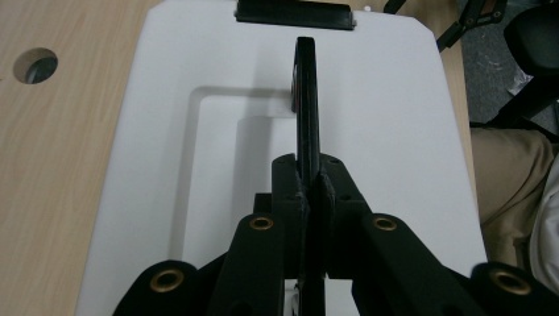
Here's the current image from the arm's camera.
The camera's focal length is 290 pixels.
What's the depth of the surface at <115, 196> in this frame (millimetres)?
122 millimetres.
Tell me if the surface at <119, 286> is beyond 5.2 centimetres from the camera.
Yes.
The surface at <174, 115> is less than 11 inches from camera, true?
Yes.
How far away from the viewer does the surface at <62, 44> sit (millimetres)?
352 millimetres.
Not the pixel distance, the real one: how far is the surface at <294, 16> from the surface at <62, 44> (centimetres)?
34.2 centimetres.
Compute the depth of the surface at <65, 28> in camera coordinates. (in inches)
14.1 inches.
